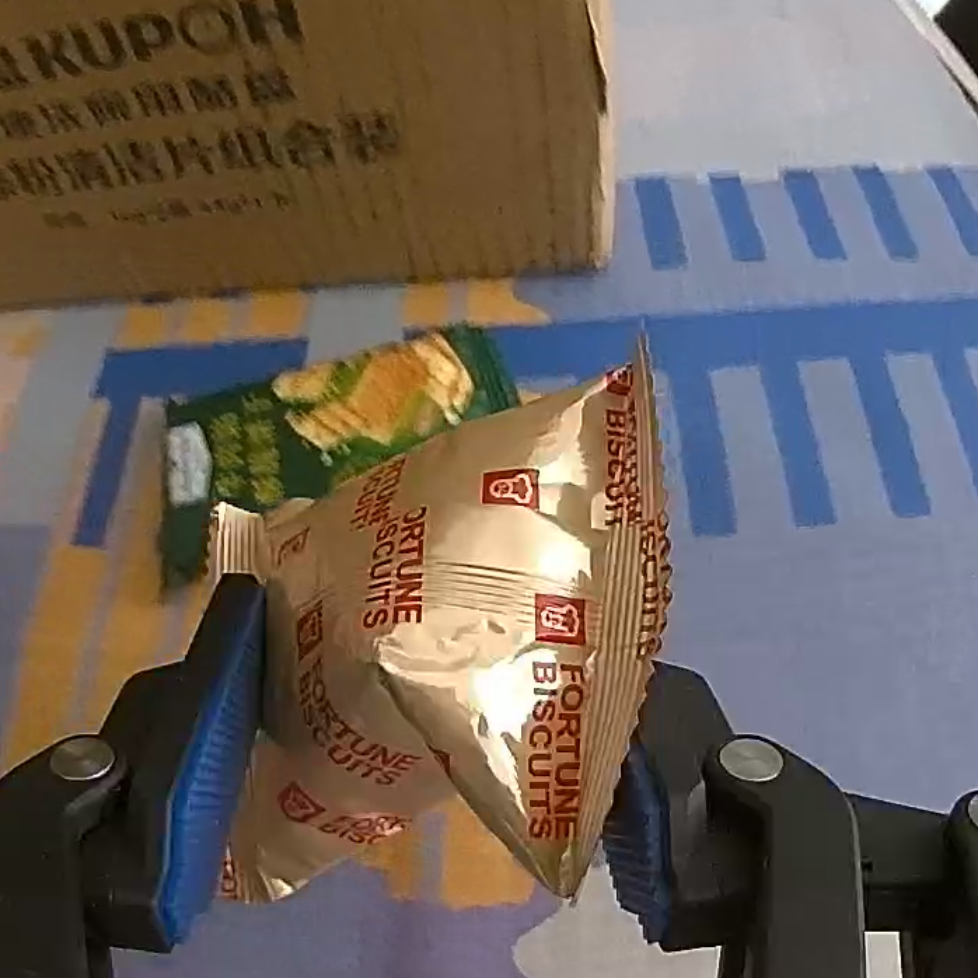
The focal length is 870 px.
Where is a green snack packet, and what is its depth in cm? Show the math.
Location: (279, 439)
Edges: (165, 499), (481, 329)
Apparent size = √((481 - 165)² + (499 - 329)²) = 359 px
Real size ≈ 8.5 cm
Distance = focal length × real size / apparent size = 870 × 8.5 / 359 = 20.6 cm
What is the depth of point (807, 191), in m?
0.229
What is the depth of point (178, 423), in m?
0.200
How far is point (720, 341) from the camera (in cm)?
20.2
